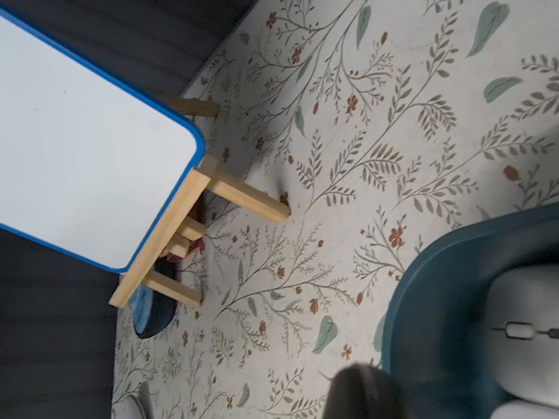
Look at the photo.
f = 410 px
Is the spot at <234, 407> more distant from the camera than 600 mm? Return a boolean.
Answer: False
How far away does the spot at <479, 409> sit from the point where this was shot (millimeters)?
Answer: 183 mm.
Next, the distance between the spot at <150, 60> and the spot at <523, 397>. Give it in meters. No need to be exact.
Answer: 0.63 m.
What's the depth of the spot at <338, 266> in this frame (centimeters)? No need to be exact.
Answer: 31 cm.
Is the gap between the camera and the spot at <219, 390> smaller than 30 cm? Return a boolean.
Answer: False
